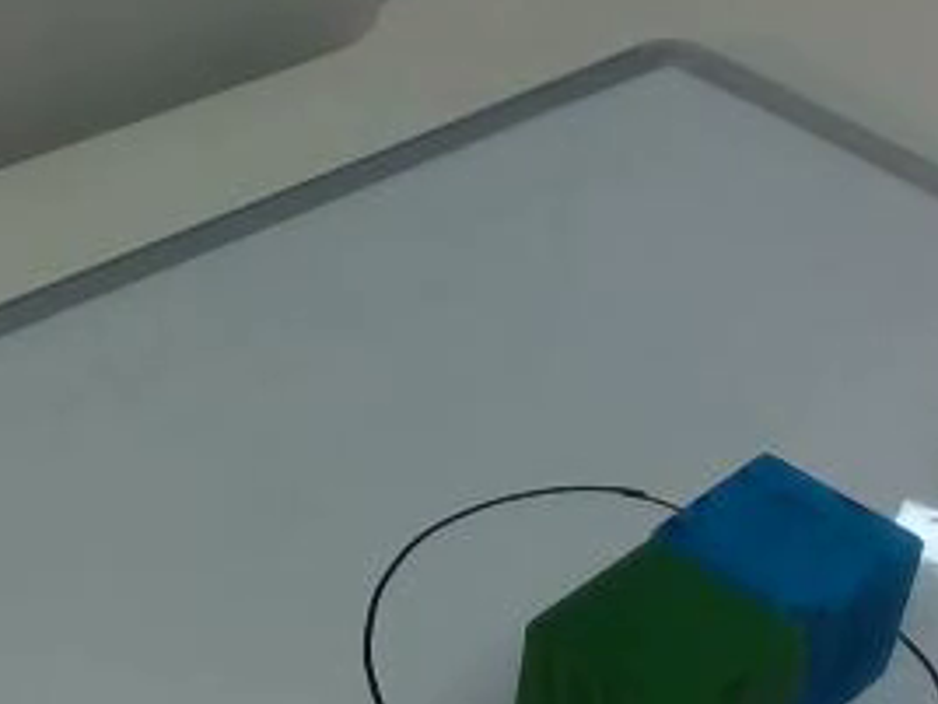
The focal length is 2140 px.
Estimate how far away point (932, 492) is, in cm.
63.0
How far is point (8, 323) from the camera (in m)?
0.716
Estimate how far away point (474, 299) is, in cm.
71.7
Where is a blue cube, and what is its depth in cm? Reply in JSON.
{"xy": [806, 569], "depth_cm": 52.7}
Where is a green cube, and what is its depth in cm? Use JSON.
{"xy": [649, 691], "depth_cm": 50.0}
